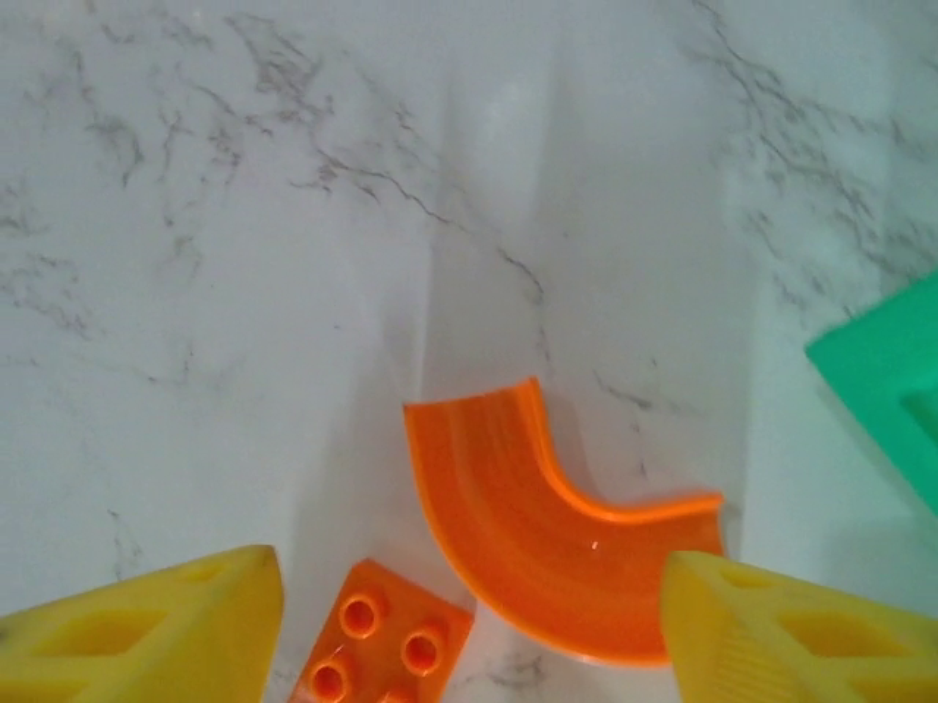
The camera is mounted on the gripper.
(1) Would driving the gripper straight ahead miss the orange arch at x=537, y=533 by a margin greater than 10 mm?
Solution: yes
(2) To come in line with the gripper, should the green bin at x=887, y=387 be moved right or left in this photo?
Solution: left
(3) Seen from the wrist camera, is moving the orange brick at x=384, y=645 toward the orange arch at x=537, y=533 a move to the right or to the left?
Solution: right
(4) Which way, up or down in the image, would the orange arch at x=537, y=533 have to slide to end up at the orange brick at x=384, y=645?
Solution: down
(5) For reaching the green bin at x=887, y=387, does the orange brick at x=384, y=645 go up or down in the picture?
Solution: up
